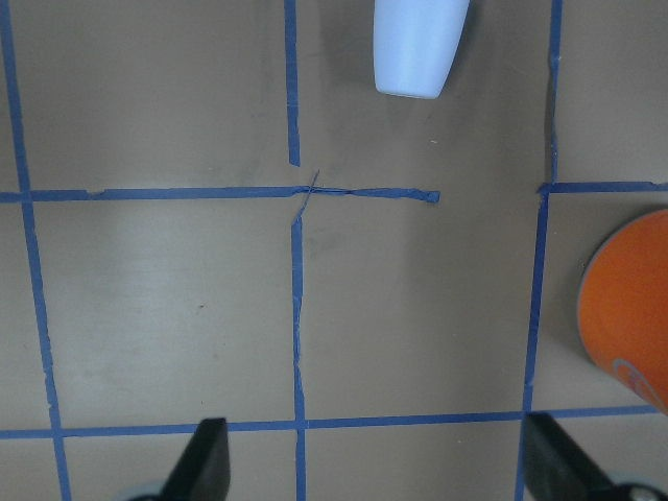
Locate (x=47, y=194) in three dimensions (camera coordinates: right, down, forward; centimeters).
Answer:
(-26.1, -5.2, 43.8)

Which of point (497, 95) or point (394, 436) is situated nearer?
point (497, 95)

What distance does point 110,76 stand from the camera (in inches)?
16.65

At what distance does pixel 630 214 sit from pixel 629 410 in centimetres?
20.9

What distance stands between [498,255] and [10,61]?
473 mm

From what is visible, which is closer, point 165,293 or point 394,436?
point 165,293

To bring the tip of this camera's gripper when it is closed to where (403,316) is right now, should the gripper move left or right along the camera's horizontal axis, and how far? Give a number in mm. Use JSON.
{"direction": "right", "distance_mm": 55}

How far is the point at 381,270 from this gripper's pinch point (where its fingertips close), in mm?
311

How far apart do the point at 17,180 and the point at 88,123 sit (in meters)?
0.083

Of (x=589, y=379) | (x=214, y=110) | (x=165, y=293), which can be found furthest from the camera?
(x=589, y=379)

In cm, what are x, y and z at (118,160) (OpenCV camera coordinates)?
(-19.5, -8.3, 43.6)

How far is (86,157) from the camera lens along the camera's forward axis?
43.4cm

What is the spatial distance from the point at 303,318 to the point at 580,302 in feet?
0.889

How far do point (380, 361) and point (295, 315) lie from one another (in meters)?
0.097

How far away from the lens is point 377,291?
18.55 inches

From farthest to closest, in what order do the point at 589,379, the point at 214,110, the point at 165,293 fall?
the point at 589,379 → the point at 165,293 → the point at 214,110

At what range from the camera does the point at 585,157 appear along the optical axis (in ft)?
1.500

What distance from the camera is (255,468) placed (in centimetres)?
49.9

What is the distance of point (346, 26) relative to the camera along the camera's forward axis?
0.426m

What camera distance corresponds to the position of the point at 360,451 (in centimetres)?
50.1

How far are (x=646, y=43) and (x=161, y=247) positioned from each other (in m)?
0.485

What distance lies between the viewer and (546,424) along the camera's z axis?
0.135 m

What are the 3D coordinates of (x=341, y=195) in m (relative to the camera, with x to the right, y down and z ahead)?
(0.006, -0.053, 0.452)

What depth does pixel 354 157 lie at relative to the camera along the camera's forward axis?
44.7 cm

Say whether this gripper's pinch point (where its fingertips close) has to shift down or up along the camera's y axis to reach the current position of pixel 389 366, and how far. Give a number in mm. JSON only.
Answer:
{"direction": "down", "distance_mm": 57}

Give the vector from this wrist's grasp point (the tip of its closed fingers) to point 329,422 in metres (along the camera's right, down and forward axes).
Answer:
(-0.018, 0.116, 0.333)
